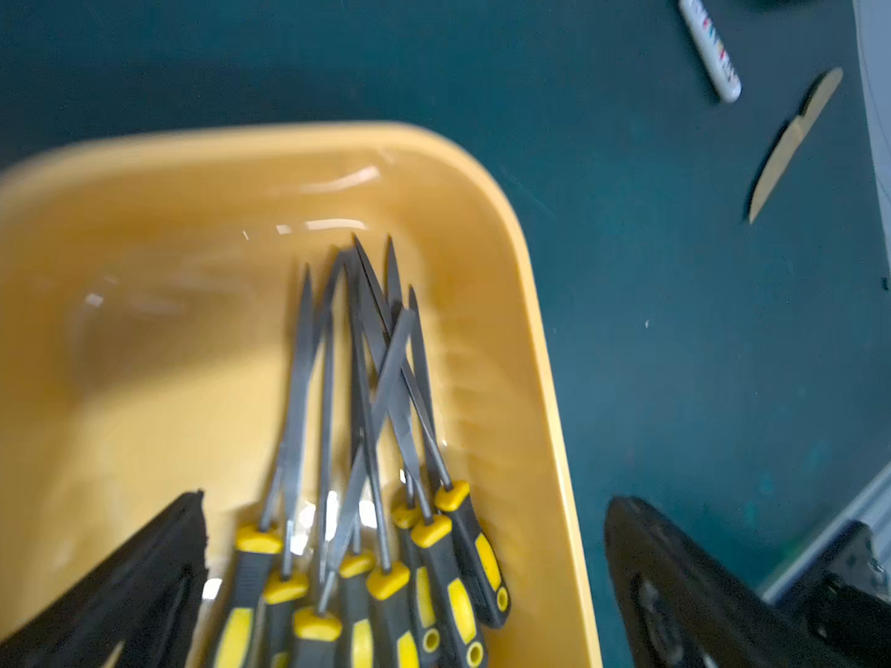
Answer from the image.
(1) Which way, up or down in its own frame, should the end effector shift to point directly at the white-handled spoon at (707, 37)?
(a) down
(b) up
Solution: (b) up
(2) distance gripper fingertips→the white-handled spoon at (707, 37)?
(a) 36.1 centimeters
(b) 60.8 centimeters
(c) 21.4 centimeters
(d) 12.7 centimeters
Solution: (a) 36.1 centimeters
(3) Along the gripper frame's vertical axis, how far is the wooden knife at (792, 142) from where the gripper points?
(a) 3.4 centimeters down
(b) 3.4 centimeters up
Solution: (b) 3.4 centimeters up
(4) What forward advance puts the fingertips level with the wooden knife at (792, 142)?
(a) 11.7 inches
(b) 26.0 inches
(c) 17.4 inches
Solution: (a) 11.7 inches
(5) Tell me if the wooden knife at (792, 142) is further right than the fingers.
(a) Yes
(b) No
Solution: (a) Yes
